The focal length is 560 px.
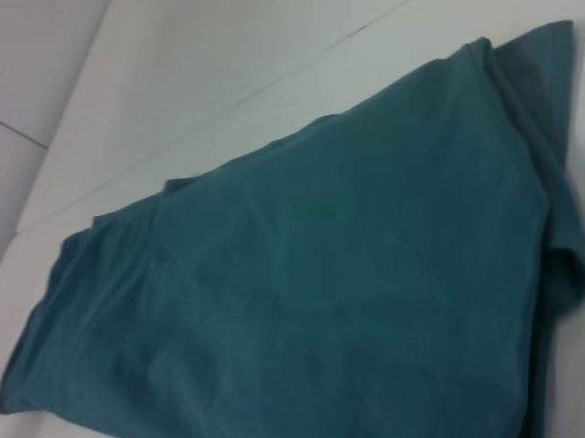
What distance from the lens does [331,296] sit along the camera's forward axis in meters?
0.309

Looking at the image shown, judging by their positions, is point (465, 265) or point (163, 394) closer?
point (465, 265)

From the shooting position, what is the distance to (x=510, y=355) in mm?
223

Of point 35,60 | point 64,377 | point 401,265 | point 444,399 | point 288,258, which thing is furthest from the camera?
point 35,60

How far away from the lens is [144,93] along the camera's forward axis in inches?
29.36

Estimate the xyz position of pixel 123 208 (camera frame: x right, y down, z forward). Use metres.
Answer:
(-0.176, -0.011, 0.588)

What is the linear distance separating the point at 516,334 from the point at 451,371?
1.24 inches

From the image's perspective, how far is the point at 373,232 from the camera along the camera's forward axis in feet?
1.014

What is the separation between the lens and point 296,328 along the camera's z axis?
0.316 m

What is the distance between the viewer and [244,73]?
552mm

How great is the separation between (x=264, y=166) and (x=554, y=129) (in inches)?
8.62

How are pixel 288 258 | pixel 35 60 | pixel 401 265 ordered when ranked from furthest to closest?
1. pixel 35 60
2. pixel 288 258
3. pixel 401 265

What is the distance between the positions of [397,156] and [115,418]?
274 millimetres

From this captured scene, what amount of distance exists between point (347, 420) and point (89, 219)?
499mm

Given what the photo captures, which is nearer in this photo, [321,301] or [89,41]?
[321,301]

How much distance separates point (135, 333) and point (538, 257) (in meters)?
0.315

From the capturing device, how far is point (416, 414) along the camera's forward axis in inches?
9.44

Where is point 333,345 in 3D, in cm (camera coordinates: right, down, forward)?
(2.1, 6.6, 29.1)

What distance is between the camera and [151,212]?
52.4 cm

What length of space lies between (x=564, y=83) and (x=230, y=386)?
24.4 centimetres

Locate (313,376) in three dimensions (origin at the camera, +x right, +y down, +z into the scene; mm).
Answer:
(11, 82, 291)

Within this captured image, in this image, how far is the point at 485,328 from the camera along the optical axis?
0.772 feet

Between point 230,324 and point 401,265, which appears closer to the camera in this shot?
point 401,265
